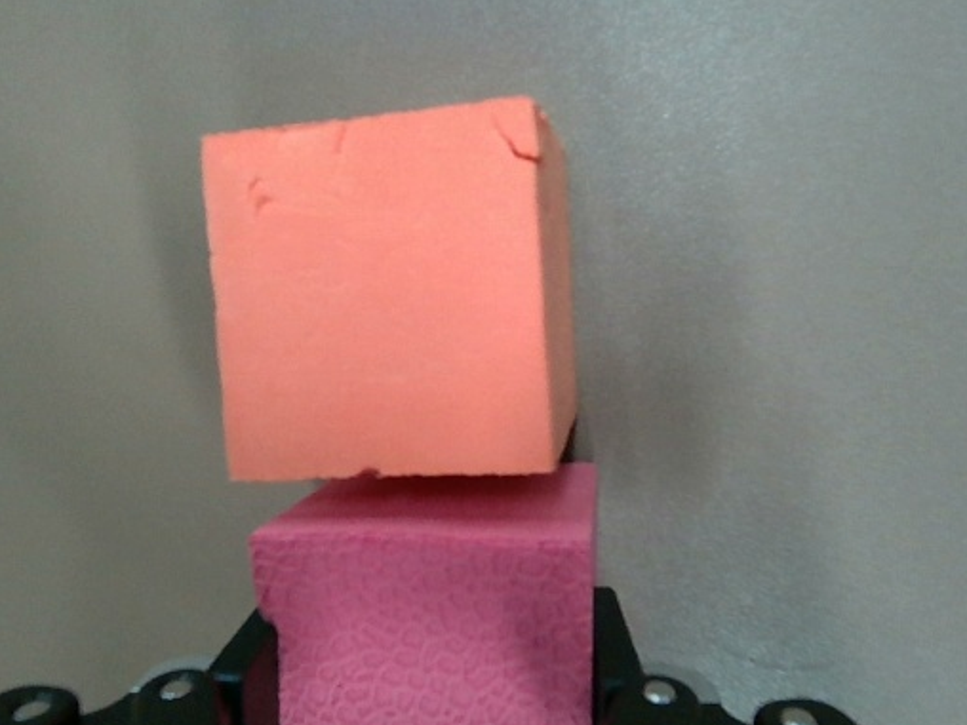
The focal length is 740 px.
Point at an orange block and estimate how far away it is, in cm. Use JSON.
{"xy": [387, 311], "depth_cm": 12.5}
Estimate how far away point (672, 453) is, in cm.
17.8
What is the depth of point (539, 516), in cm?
13.1
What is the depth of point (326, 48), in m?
0.181
